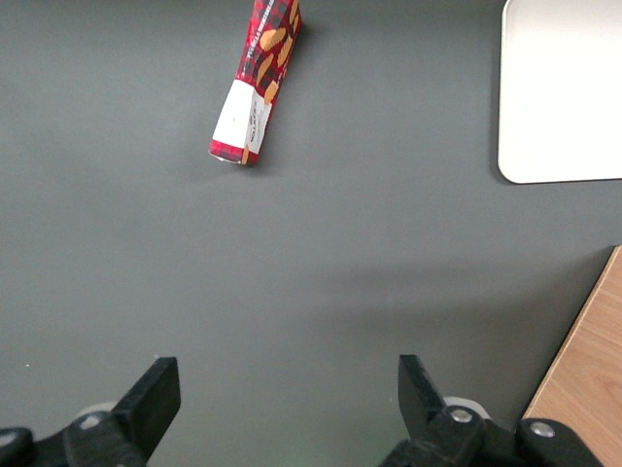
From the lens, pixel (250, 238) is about 58 cm away.
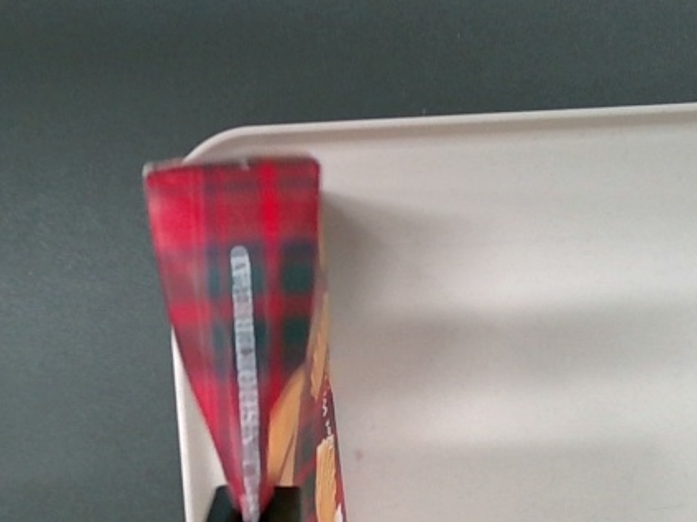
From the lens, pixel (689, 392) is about 26 cm away.
